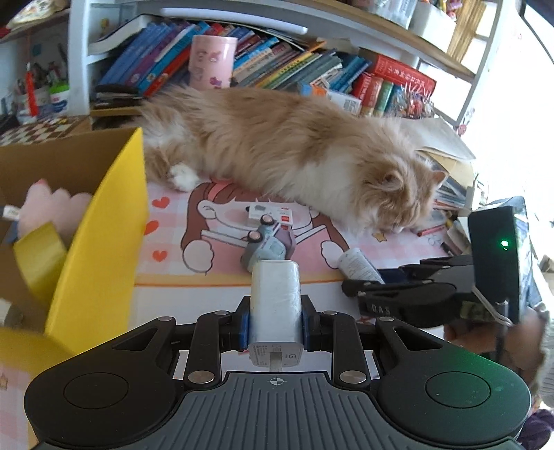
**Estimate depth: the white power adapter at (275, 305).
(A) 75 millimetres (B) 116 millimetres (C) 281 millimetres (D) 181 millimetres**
B

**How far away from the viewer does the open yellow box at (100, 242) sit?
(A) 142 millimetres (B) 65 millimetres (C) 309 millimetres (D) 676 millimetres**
A

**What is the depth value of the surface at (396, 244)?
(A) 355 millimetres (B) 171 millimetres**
A

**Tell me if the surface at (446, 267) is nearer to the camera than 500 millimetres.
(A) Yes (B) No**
A

